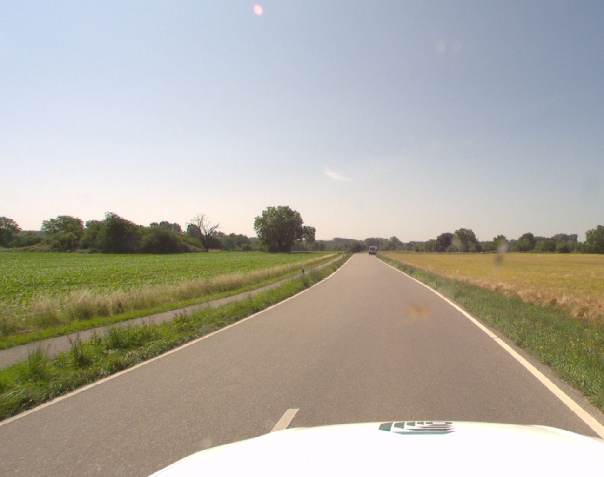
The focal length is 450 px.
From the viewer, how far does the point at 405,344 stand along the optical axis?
24.7ft

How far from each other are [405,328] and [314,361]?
3.12 meters

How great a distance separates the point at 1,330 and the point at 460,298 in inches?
456

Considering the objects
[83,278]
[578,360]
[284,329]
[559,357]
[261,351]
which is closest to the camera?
[578,360]

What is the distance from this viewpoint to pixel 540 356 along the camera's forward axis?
5771 mm

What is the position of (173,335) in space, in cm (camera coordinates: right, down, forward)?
(-235, 188, 957)

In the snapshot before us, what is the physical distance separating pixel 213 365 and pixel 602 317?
7.17 m

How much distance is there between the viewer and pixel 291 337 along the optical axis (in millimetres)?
9161

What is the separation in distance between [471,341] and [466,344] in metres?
0.43

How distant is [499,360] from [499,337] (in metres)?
1.99

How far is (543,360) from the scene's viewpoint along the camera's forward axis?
567 cm

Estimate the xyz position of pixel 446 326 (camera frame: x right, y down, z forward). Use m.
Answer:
(3.13, 1.86, 9.28)

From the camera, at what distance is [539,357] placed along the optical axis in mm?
5791

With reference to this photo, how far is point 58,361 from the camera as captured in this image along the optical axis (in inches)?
306

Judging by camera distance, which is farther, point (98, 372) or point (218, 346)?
point (218, 346)

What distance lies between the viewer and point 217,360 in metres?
7.58

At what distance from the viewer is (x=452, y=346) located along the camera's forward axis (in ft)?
23.3

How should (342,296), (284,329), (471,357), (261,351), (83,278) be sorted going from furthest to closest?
(83,278) → (342,296) → (284,329) → (261,351) → (471,357)

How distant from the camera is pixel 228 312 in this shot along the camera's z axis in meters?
12.4

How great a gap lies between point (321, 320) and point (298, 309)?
268 centimetres

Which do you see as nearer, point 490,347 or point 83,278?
point 490,347

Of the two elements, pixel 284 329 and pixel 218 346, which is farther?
pixel 284 329

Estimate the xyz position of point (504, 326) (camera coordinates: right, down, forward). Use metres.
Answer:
(4.00, 1.71, 8.24)
